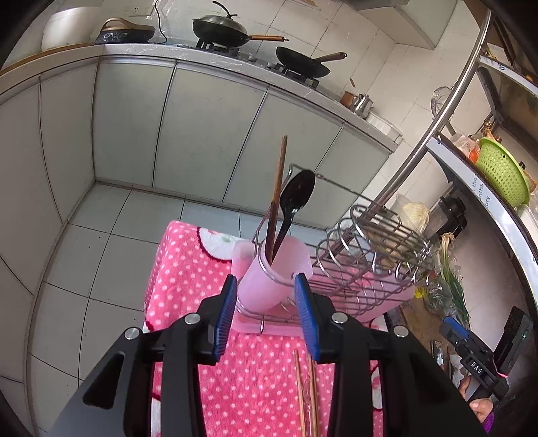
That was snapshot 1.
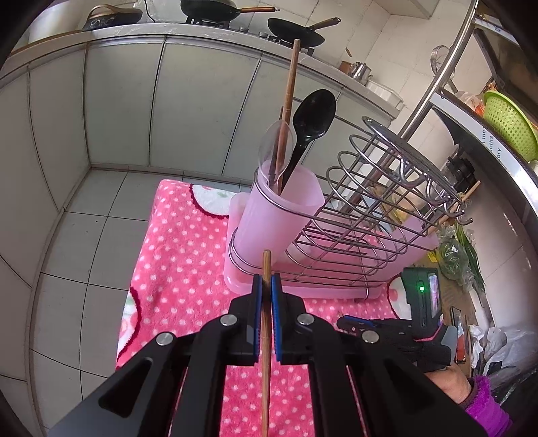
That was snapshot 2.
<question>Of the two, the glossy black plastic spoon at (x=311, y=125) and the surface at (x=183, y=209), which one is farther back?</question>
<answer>surface at (x=183, y=209)</answer>
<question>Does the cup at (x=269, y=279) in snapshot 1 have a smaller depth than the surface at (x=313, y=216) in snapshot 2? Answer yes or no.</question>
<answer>No.</answer>
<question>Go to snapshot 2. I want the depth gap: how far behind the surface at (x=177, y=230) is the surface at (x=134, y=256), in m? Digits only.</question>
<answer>0.412</answer>
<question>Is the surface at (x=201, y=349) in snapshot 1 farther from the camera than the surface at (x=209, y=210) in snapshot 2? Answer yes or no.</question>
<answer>No.</answer>
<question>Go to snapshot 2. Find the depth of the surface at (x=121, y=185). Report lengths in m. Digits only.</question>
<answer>0.869</answer>
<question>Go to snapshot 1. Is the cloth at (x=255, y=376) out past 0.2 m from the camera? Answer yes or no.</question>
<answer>Yes.</answer>
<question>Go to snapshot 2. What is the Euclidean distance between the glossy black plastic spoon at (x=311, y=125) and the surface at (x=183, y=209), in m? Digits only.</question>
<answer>0.230</answer>
